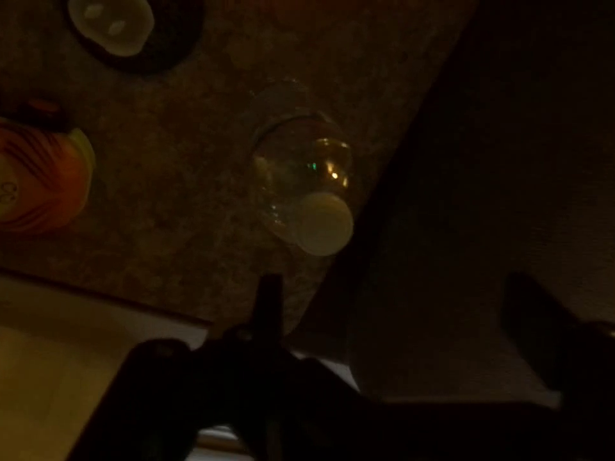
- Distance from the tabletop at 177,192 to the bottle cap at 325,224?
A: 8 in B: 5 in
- A
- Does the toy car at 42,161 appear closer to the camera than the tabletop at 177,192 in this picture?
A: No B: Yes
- B
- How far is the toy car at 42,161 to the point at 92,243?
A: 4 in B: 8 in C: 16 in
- A
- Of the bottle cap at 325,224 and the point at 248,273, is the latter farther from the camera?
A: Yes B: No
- A
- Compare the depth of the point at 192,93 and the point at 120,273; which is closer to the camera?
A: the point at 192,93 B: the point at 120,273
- A
